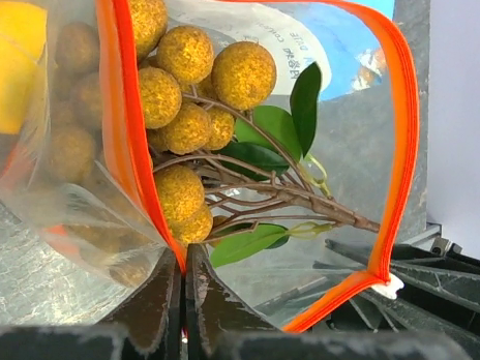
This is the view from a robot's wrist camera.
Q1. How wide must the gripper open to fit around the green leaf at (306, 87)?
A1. The real width of the green leaf at (306, 87) is roughly 0.4 inches.

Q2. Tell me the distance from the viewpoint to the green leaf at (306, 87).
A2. Measured from the camera, the green leaf at (306, 87) is 6.8 inches away.

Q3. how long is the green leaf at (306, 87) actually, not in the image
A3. In real life, the green leaf at (306, 87) is about 1.3 inches long.

